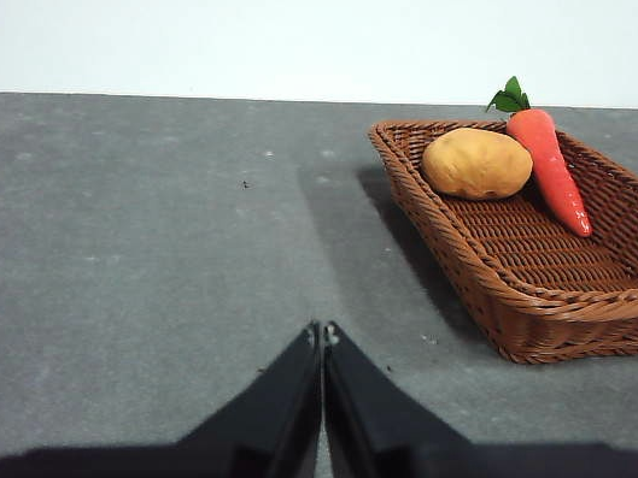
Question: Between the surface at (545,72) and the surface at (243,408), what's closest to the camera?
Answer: surface at (243,408)

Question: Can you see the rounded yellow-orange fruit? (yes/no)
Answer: yes

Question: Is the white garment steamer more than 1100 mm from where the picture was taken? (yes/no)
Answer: no white garment steamer in this image

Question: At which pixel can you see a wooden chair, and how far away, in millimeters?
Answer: not in this picture

